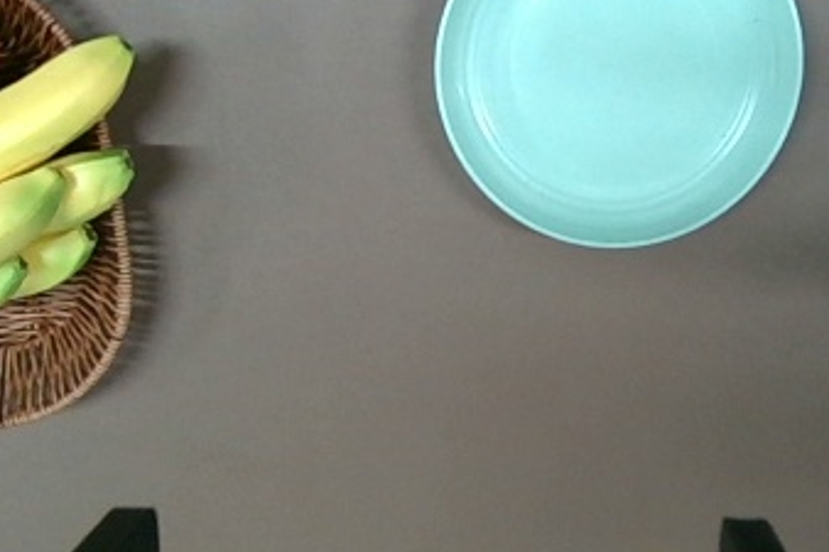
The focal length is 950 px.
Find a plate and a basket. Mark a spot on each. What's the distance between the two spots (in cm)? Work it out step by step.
Plate: at (621, 35), depth ~ 52.7 cm
Basket: at (6, 366), depth ~ 57.7 cm
Difference in the image plane ~ 41.6 cm
Depth difference = 57.7 - 52.7 = 5.0 cm
Straight-line distance = sqrt(difference in the image plane**2 + depth difference**2) = sqrt(41.6**2 + 5.0**2) = 41.9 cm
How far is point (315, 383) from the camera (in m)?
0.592
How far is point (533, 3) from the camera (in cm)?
52.3
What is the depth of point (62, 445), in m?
0.608
